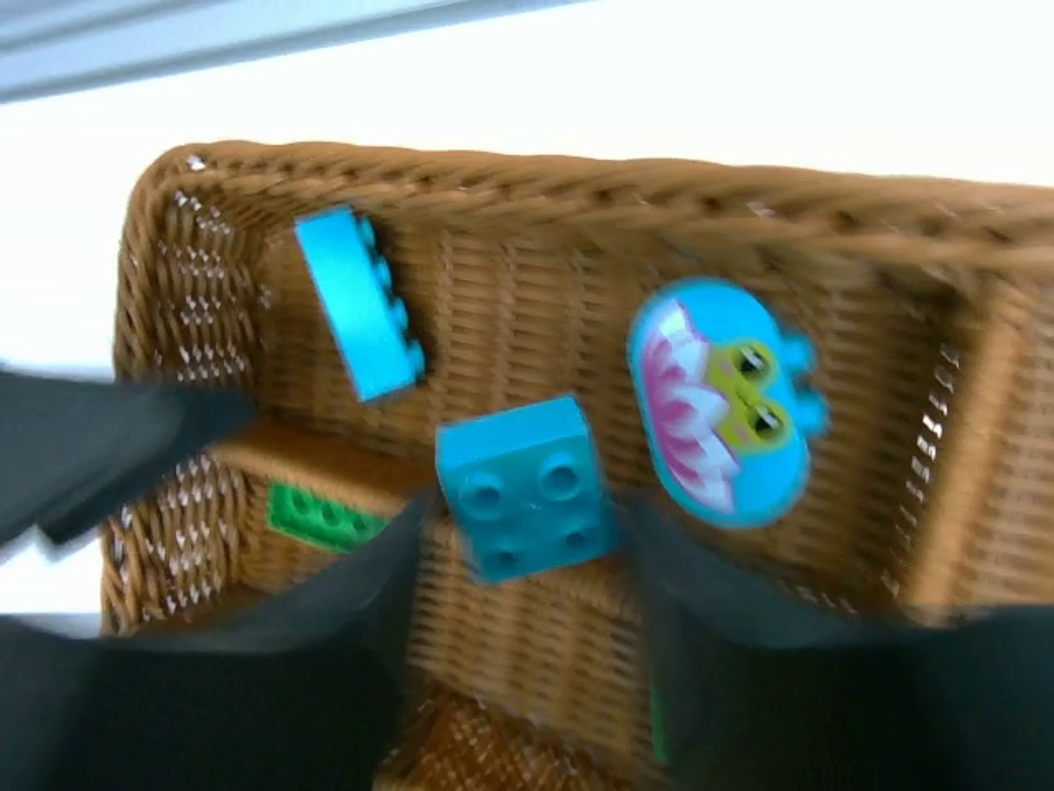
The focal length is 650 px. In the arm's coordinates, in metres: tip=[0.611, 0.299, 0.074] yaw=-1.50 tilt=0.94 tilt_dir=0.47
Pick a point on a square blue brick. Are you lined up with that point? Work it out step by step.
Square blue brick: at (527, 486)
Spot straight below the gripper: (526, 497)
Offset right in the picture ≈ 0.003 m
Offset up in the picture ≈ 0.004 m
Picture right, in the arm's axes = (cos(yaw), sin(yaw)) = (cos(-1.50), sin(-1.50)) = (0.071, -0.997)
Picture up, in the arm's axes = (-sin(yaw), cos(yaw)) = (0.997, 0.071)
Move = offset right × picture right + offset up × picture up = 0.003 × (0.071, -0.997) + 0.004 × (0.997, 0.071) = (0.004, -0.003) m
New position = tip + move = (0.611, 0.299) + (0.004, -0.003) = (0.615, 0.296) m
Length of the move = √(0.004² + (-0.003)²) = 0.005 m
Lined up (within 0.02 m)? 0.005 < 0.02, so yes
